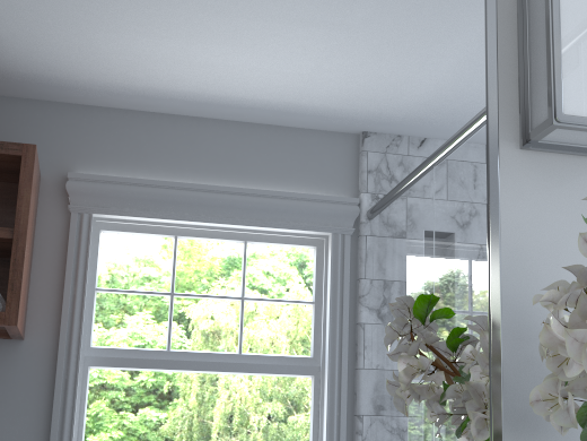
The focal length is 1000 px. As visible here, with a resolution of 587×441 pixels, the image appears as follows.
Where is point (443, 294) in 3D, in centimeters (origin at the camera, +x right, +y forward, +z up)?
(19, 126, -9)

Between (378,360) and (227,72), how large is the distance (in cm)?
41

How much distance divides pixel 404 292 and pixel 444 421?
0.17m

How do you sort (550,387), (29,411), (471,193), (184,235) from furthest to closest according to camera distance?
(471,193), (184,235), (29,411), (550,387)

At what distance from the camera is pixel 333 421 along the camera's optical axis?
47.2 inches

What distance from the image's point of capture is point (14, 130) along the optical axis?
1.20 metres

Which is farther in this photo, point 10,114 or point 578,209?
point 578,209

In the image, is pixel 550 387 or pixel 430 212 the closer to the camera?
pixel 550 387

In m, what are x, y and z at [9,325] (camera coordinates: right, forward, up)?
(-0.32, 1.15, -0.12)

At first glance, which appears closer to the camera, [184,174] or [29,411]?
[29,411]

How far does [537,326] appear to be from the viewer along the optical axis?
1.31 metres

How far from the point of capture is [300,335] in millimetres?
1216

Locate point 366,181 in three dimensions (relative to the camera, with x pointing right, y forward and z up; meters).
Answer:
(0.09, 1.28, 0.05)

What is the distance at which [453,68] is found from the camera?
134 cm

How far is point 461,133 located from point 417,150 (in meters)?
0.07

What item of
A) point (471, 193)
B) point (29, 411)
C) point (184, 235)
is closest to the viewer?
point (29, 411)

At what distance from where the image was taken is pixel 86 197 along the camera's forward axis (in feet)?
3.95

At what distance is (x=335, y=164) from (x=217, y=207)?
0.16 m

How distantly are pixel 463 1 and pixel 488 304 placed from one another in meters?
0.42

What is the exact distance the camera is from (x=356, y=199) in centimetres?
127

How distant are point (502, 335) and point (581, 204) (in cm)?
22

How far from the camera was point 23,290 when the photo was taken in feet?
3.82

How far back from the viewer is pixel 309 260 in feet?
4.06
